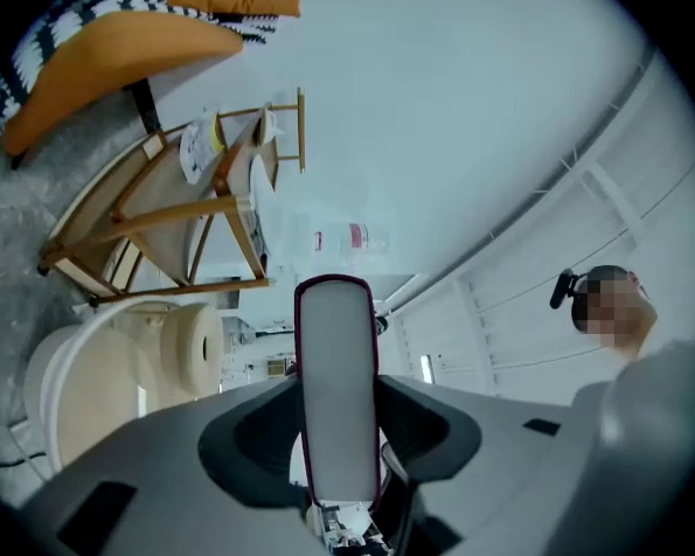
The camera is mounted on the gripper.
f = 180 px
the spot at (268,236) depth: 41.2 centimeters
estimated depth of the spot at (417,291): 315.3 centimeters
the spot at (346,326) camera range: 10.6 centimeters
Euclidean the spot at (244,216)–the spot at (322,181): 83.7 centimeters
